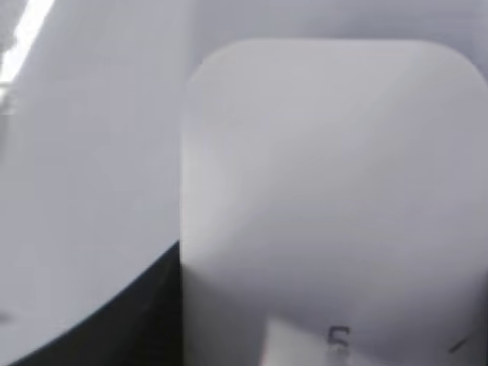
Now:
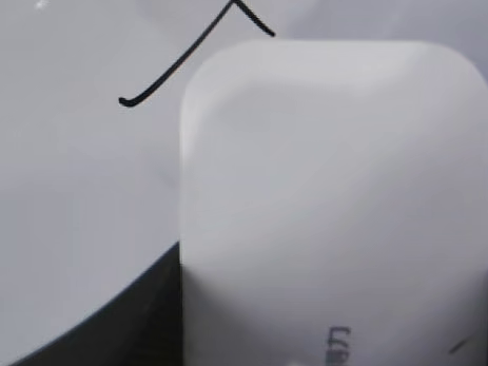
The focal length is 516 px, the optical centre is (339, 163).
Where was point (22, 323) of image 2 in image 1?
out of view
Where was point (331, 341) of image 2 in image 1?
moved
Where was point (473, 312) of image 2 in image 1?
moved
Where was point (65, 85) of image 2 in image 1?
out of view
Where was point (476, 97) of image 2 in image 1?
moved
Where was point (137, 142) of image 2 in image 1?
out of view
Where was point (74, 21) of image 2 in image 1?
out of view
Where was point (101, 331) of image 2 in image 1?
on the gripper
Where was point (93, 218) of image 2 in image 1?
out of view
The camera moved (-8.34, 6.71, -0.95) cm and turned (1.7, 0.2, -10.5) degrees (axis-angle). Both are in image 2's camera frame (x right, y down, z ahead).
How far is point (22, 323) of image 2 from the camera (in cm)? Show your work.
Match in image 1: out of view, so can't triangulate
Estimated depth ≈ 18.0 cm
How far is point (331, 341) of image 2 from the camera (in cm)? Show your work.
Match in image 1: it moved, so can't triangulate
Estimated depth ≈ 10.0 cm
